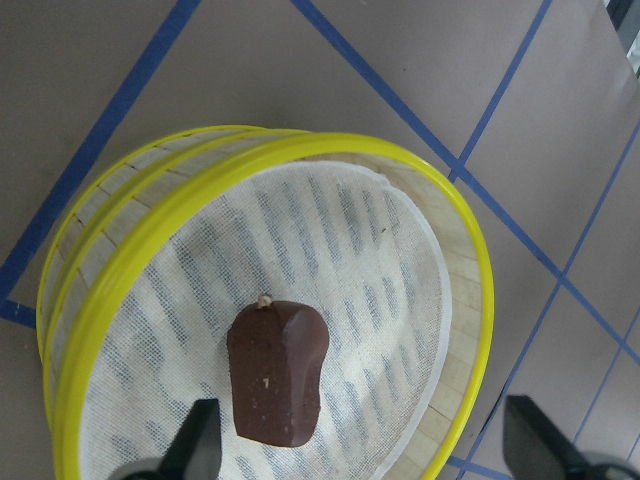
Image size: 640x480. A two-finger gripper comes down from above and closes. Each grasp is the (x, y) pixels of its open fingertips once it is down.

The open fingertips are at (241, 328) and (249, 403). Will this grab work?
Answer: No

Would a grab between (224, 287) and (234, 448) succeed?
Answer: No

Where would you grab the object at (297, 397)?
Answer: [[207, 374], [332, 343]]

